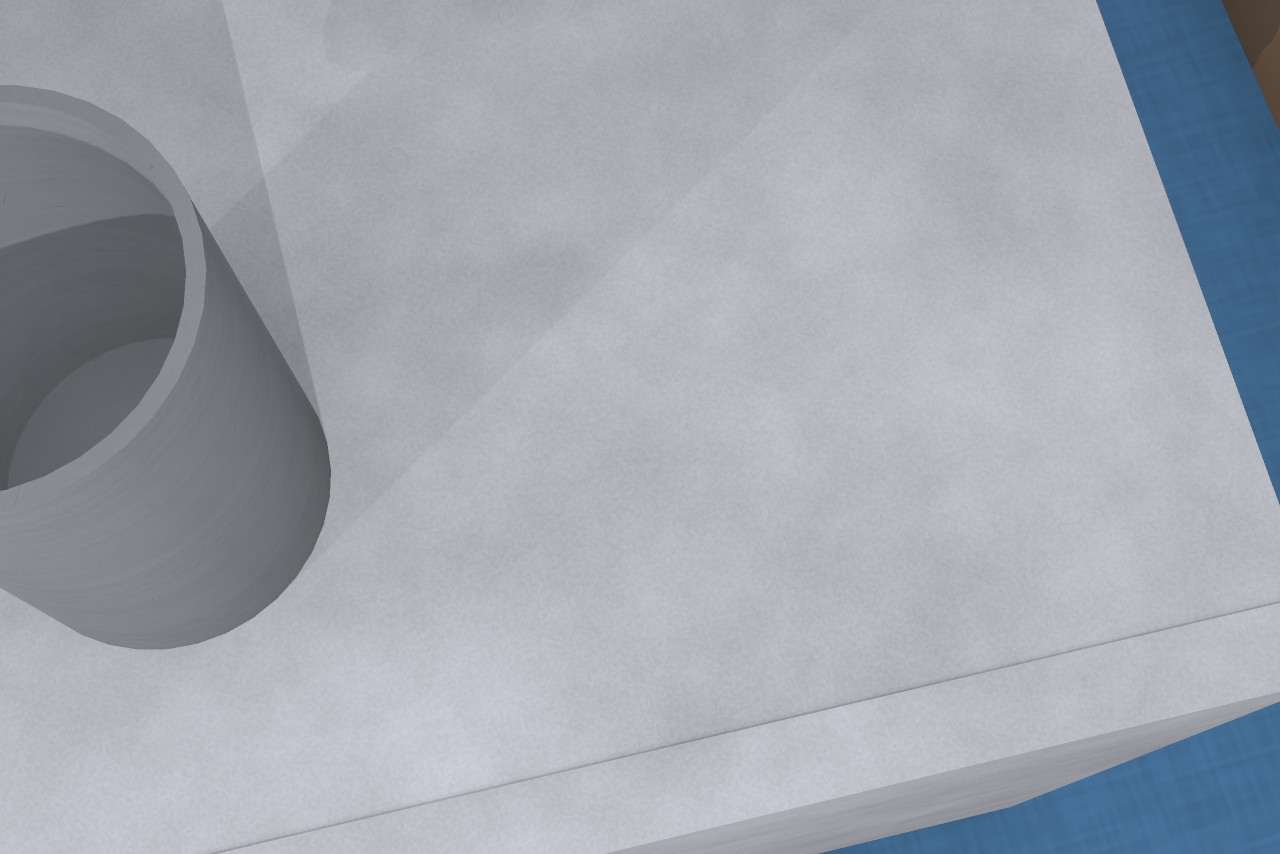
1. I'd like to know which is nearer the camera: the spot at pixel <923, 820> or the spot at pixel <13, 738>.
spot at pixel <13, 738>
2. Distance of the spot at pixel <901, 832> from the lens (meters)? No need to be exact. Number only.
0.62
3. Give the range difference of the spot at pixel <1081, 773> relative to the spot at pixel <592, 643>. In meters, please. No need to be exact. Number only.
0.15
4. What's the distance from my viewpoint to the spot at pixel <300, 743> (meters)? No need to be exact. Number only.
0.33
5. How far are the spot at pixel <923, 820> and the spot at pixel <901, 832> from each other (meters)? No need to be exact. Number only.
0.07
